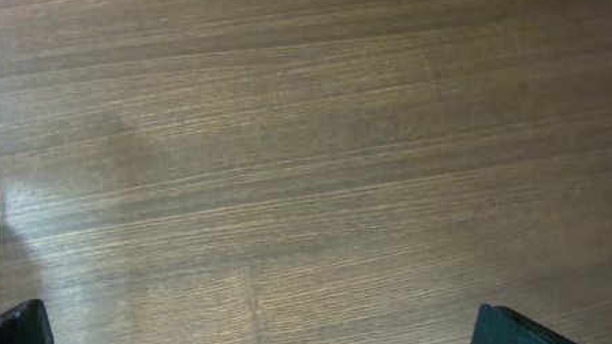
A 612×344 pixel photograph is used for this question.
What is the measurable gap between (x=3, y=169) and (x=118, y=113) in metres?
0.095

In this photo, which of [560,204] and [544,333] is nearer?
[544,333]

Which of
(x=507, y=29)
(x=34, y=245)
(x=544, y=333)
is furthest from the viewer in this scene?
(x=507, y=29)

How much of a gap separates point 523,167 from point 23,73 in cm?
39.6

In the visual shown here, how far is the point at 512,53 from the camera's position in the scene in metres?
0.367

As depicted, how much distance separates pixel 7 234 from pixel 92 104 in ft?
0.371

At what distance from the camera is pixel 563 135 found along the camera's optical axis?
1.153 feet

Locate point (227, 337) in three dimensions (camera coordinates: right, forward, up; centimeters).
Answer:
(-5.3, 29.9, -11.2)

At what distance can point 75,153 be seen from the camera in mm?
323

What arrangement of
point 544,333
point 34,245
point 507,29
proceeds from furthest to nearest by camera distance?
1. point 507,29
2. point 34,245
3. point 544,333

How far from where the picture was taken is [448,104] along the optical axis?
0.352m

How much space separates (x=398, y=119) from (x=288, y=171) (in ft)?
0.308

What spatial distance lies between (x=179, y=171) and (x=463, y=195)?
21.0 centimetres

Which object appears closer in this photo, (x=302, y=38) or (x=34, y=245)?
(x=34, y=245)

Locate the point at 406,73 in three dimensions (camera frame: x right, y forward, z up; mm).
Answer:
(79, 357, 79)

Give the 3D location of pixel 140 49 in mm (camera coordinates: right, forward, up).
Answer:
(-135, 347, 99)

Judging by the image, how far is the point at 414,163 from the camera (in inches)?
13.32

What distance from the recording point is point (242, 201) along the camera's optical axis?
322 millimetres

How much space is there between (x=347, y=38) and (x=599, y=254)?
0.243m

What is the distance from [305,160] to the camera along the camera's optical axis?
33.3 cm

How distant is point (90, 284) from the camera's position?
301mm

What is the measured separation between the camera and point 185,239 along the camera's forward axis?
31.3 centimetres

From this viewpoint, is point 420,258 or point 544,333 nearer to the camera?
point 544,333
